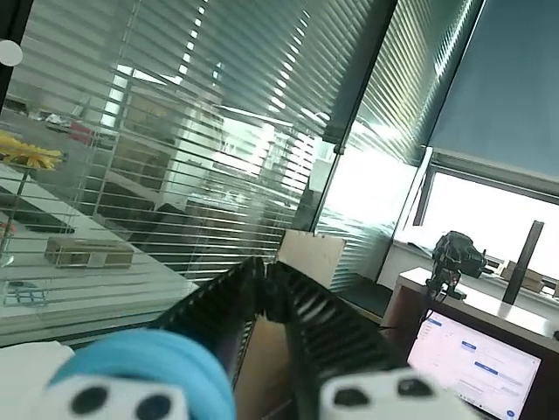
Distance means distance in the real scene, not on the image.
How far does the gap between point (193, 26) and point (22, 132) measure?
34.7 cm

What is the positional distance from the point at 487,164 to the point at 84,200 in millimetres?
1718

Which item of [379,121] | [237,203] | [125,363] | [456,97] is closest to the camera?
[125,363]

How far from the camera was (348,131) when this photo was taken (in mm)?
1271

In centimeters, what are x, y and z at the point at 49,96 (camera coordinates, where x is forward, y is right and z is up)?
(58.0, -32.9, 15.8)

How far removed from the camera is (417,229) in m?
2.033

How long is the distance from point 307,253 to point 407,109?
2.412 ft

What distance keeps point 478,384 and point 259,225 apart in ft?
2.490

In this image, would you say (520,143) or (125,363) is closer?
(125,363)

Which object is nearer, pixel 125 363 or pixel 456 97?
pixel 125 363

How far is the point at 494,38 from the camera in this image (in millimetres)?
1821

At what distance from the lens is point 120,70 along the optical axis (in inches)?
25.68

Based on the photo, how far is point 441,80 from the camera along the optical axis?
1742 mm

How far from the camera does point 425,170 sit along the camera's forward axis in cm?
194.6

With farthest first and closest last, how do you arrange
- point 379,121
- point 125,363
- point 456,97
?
point 456,97
point 379,121
point 125,363

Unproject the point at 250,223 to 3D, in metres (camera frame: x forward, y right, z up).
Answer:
(1.061, -0.066, -0.049)

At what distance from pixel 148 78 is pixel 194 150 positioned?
0.182m

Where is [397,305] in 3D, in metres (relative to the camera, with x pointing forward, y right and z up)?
(1.119, 0.346, -0.282)

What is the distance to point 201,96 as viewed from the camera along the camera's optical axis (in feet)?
2.618

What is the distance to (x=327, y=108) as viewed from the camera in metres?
1.153

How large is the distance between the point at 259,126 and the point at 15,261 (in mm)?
573

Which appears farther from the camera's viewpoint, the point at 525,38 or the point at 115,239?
the point at 525,38

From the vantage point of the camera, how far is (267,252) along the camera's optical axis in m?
1.160
